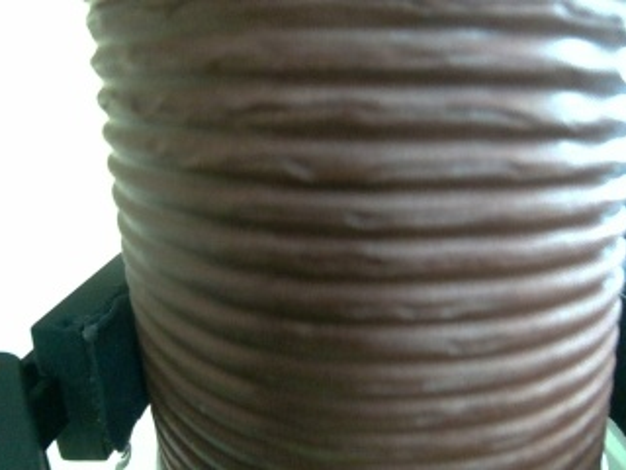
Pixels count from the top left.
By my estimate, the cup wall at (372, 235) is 4.7 cm from the camera.
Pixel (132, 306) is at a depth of 7.0 cm.
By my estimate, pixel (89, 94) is 27.5 cm from the camera.
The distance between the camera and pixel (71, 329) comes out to 6.2 cm.
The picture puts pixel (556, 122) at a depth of 4.8 cm.
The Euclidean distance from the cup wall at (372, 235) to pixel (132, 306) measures 4.4 cm.
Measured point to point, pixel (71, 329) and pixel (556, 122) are 7.0 cm apart.
